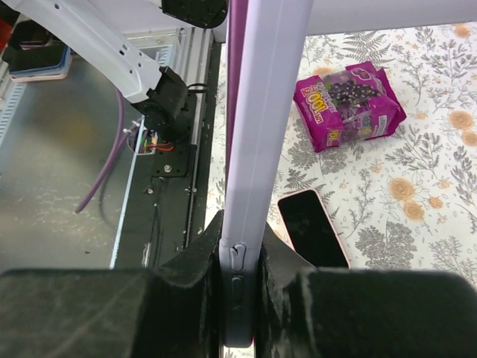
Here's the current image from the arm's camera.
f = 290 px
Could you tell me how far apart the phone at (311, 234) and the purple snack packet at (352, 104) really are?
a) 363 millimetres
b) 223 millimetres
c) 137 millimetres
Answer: b
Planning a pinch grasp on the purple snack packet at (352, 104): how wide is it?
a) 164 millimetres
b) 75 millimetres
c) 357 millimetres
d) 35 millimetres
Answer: a
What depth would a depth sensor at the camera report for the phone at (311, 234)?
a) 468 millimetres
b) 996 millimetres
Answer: a
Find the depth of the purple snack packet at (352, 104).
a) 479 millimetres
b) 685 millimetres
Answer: a
